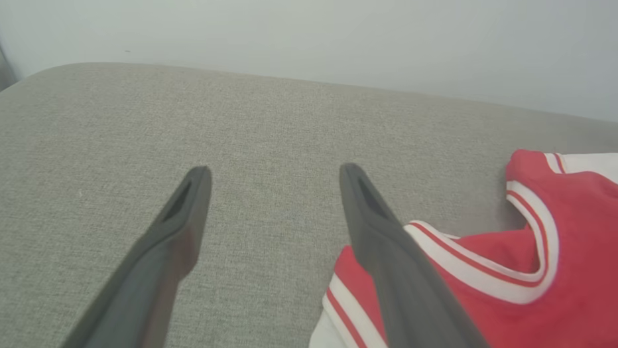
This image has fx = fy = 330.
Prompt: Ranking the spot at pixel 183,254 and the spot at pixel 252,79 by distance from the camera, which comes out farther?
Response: The spot at pixel 252,79

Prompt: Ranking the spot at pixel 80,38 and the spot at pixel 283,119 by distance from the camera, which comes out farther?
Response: The spot at pixel 80,38

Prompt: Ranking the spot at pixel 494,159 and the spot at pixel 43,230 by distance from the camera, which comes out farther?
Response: The spot at pixel 494,159

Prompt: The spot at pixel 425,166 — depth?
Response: Around 309 mm

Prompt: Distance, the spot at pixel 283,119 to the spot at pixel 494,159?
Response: Around 217 mm

